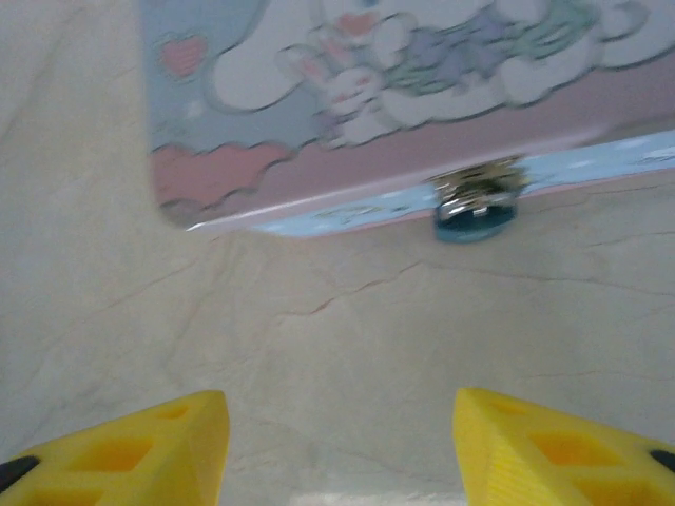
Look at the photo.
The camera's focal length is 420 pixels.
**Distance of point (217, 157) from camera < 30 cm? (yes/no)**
yes

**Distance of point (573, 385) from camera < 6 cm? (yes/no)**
no

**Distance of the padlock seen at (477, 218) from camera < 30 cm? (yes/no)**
yes

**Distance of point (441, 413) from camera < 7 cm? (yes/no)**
no

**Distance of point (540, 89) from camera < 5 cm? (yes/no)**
no

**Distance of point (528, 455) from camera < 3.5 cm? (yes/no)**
no

